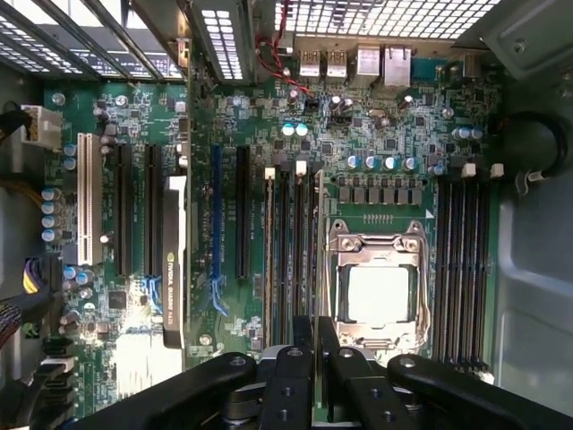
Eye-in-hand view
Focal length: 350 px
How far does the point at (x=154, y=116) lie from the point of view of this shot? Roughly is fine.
9 in

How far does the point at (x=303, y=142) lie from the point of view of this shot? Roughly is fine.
10 in

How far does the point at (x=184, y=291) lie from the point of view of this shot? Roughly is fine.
7 in

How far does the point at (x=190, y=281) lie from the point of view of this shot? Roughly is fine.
7 in

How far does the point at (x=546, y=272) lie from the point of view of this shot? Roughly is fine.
9 in

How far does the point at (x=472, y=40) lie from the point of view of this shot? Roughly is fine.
8 in

